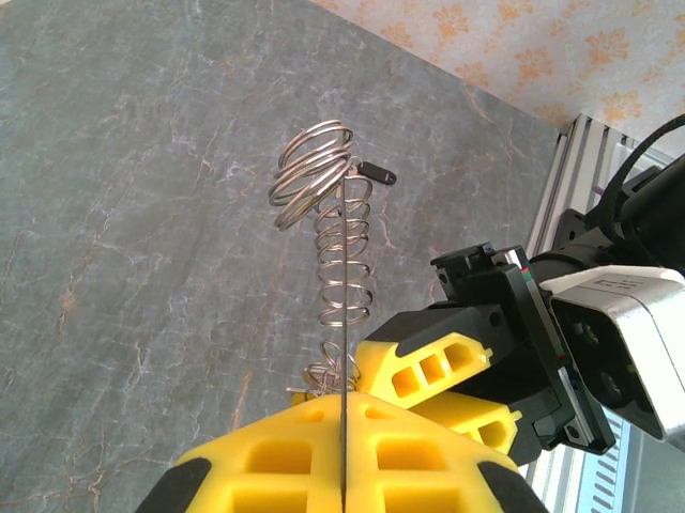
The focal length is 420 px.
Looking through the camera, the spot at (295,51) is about 59 centimetres away.
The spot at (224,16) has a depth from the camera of 60 centimetres.
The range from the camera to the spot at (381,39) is 65 centimetres.
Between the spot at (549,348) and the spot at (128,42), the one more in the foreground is the spot at (549,348).
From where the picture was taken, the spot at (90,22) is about 54 centimetres away.
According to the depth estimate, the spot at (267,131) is 50 centimetres from the camera.
